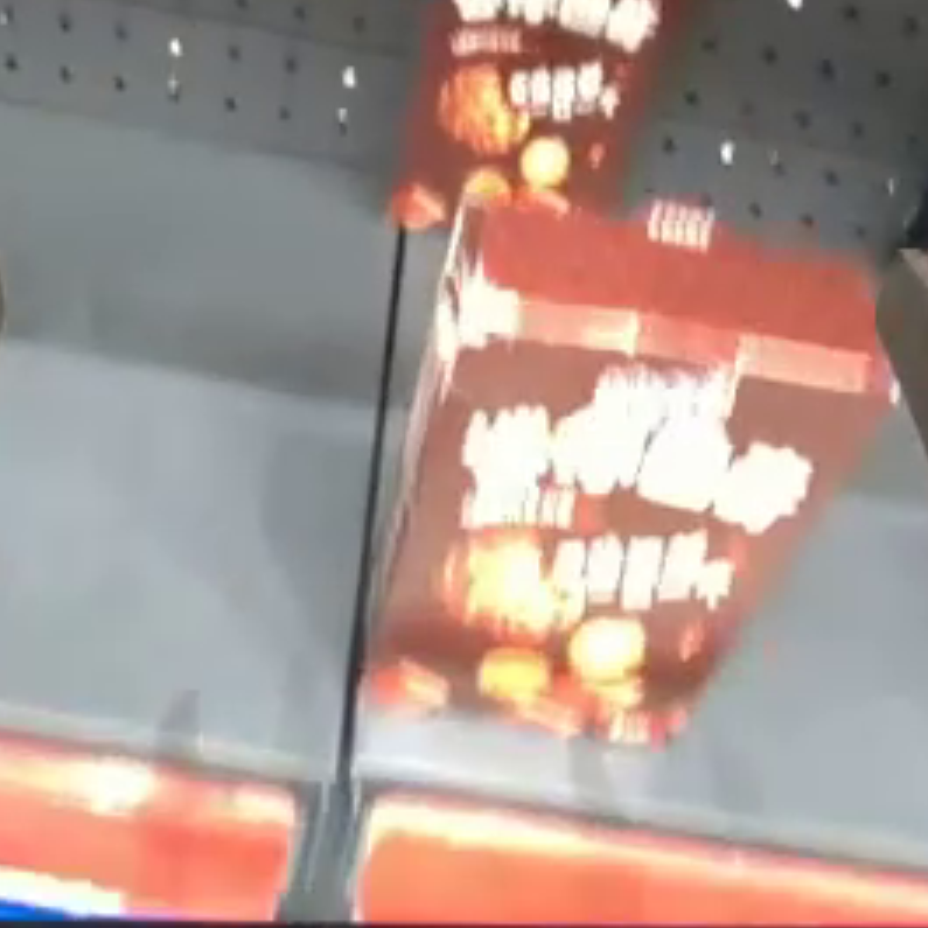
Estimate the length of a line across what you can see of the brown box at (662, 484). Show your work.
True span ~ 9.3 cm
Endpoints: (411, 430), (815, 518)
Span in the image = sqrt((815 - 411)**2 + (518 - 430)**2) = 413 px
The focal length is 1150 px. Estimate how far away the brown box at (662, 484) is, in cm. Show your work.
Depth = focal length * true span / span in the image = 1150 * 9.3 / 413 = 25.9 cm
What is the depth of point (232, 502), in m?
0.381
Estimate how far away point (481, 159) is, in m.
0.488
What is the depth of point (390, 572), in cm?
29.0
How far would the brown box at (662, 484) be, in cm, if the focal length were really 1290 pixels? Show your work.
Depth = focal length * true span / span in the image = 1290 * 9.3 / 413 = 29.0 cm
